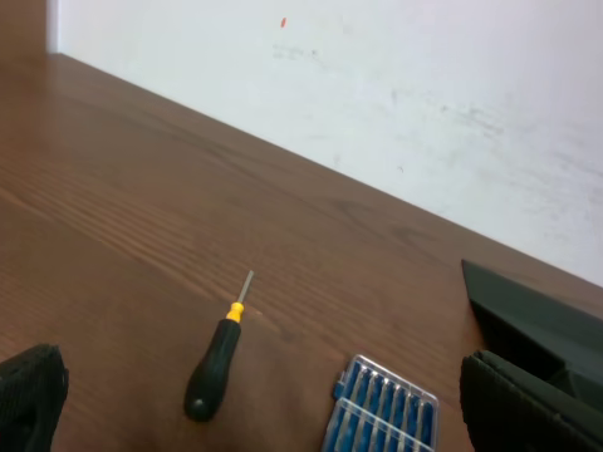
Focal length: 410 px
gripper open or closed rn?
The gripper is open, with its fingers wide apart.
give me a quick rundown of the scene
A brown wooden-looking surface holds a screwdriver with a black and yellow handle, next to a case with a row of metallic pieces in it. A dark object sits at the right edge, and a scuffed white surface is behind. Two black gripper fingers show at the lower left and right.
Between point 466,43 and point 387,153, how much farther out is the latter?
Something like 86 mm.
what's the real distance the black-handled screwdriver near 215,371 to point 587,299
About 515 mm.
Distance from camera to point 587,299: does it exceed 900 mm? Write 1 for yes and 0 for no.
0
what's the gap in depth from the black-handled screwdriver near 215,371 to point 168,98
Depth difference is 374 mm.
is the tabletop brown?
Yes, it's brown.
